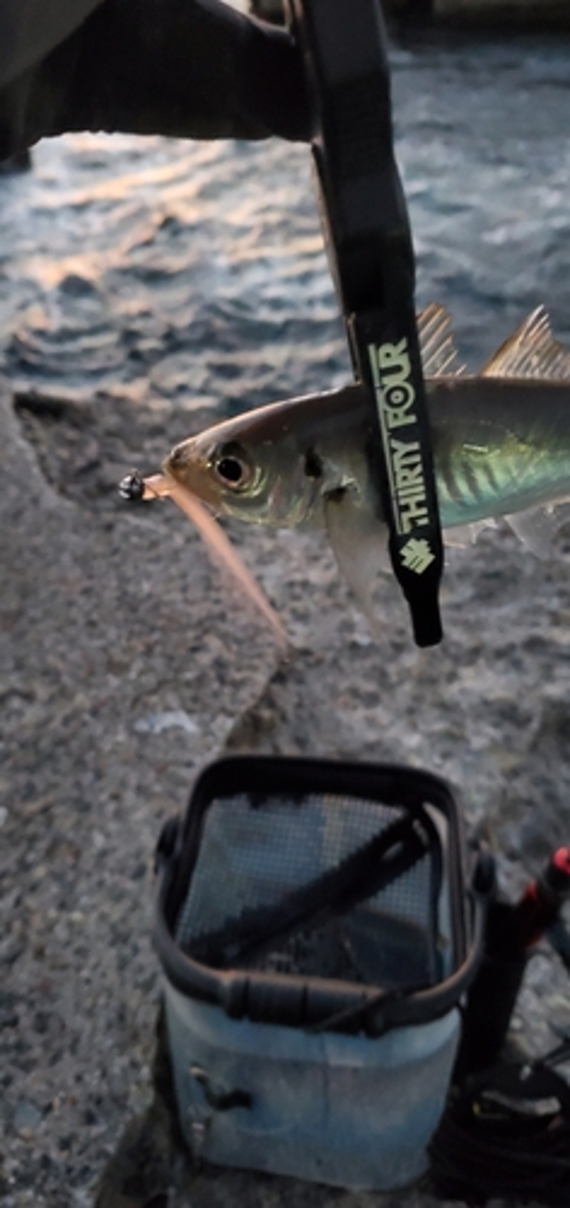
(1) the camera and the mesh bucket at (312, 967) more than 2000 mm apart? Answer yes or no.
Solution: no
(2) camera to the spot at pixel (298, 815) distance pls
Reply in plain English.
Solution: Roughly 1136 mm.
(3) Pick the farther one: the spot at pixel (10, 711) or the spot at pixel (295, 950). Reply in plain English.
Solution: That would be the spot at pixel (10, 711).
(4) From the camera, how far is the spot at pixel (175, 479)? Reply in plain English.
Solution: 550 mm, roughly.
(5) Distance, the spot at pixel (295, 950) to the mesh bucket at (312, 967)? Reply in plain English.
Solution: approx 16 mm
